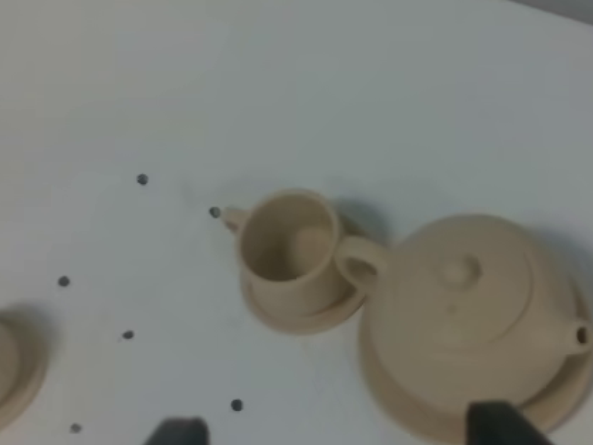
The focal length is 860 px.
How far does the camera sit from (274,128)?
0.509 metres

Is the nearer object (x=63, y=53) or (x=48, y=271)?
(x=48, y=271)

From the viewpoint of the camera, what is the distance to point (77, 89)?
22.48 inches

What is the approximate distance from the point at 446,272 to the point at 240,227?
0.121 m

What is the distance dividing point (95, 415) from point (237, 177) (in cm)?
15.2

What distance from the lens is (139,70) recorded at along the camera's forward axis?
56.4 cm

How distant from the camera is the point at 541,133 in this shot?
45.6cm

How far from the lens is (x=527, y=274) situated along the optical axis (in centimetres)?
34.4

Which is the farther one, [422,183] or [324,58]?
[324,58]

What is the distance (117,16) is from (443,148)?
0.260 m

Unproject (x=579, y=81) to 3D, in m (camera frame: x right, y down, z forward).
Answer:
(0.151, -0.075, 0.465)

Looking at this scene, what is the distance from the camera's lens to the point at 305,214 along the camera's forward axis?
1.458 feet

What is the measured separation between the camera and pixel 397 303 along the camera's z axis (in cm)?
35.8

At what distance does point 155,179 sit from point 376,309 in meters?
0.195

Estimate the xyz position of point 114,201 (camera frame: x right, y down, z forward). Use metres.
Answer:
(-0.108, -0.012, 0.515)

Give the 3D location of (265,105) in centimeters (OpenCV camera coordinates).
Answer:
(-1.8, -7.0, 51.9)

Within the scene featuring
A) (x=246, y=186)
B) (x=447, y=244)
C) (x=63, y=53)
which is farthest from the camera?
(x=63, y=53)

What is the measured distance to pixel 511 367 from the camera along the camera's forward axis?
0.343 m

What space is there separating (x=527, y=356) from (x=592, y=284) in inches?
3.37

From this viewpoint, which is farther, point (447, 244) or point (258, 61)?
point (258, 61)

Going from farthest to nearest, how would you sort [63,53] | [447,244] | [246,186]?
[63,53], [246,186], [447,244]

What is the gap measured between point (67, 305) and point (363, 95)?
20.7 centimetres

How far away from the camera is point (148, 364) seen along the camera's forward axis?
452 mm
